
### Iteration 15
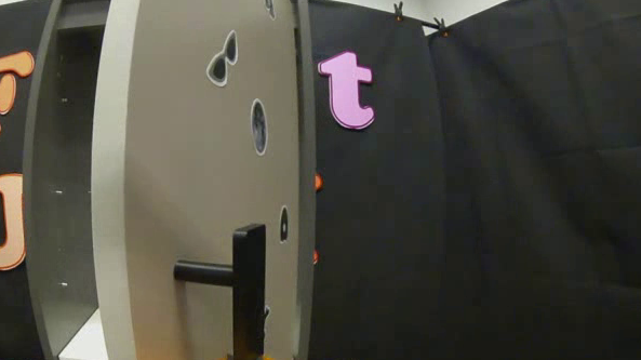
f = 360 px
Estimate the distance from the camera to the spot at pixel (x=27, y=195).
0.148 metres.

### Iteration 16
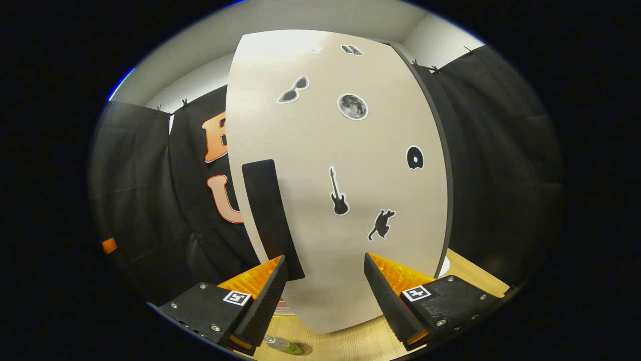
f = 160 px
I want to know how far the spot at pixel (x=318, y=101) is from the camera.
0.144 metres.
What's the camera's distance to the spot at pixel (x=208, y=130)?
0.633 metres.
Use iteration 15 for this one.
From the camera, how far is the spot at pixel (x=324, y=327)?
0.462 metres.
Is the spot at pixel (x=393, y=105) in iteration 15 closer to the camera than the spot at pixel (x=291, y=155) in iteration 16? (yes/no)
No.
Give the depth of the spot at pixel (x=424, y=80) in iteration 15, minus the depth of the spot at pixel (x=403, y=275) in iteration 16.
0.467 metres.
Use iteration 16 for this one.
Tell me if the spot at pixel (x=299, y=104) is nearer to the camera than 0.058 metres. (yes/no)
No.
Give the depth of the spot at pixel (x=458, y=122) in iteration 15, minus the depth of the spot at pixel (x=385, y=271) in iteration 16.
0.441 metres.
